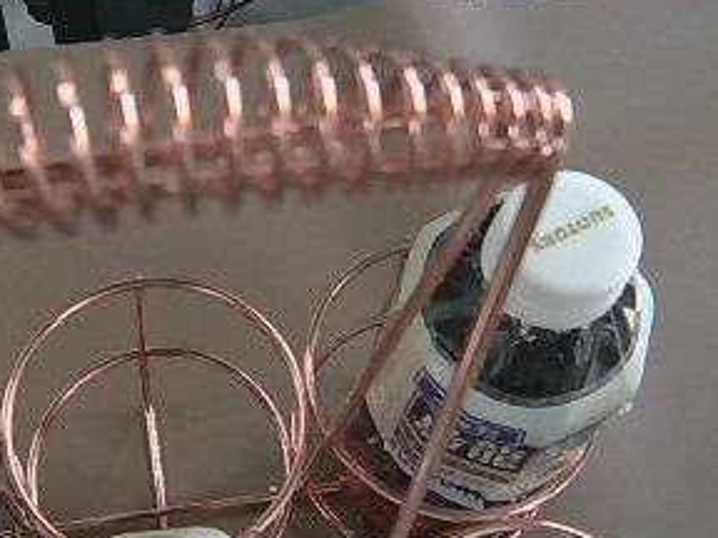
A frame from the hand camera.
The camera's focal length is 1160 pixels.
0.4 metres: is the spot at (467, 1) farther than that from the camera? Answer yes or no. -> yes
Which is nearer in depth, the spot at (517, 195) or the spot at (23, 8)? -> the spot at (517, 195)
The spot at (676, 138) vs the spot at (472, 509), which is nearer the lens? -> the spot at (472, 509)
